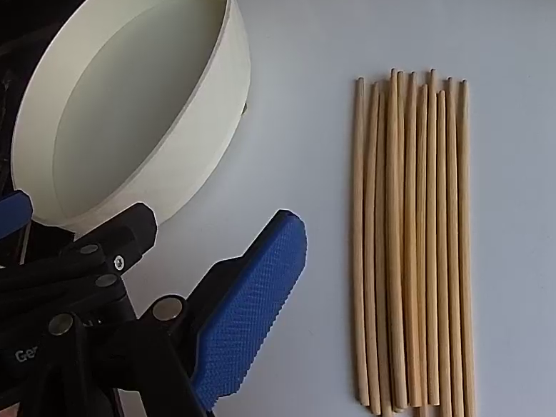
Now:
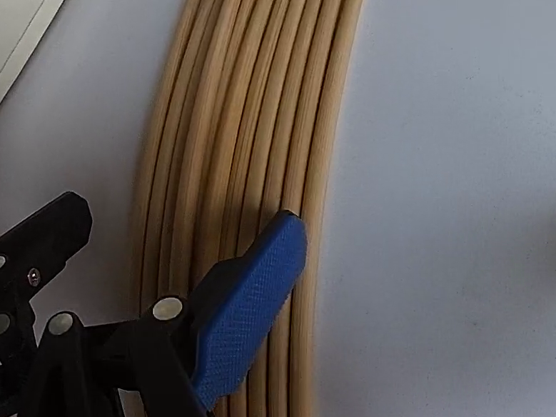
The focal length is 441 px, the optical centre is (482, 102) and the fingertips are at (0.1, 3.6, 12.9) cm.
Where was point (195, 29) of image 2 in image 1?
[370, 161]
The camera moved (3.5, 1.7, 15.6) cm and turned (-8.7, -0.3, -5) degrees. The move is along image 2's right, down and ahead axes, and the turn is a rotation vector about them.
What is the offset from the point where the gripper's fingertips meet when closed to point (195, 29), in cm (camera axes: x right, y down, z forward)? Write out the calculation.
In image 1: (370, 161)
Lens distortion: too large to triangulate
Depth by eye ≈ 14.6 cm
Right of the camera ≈ -11.4 cm
Down from the camera ≈ -2.9 cm
Offset = (right, down, depth) - fingertips = (-11.4, -2.9, 14.6) - (0.1, 3.6, 12.9) = (-11.5, -6.5, 1.7) cm
Between the fingers? no
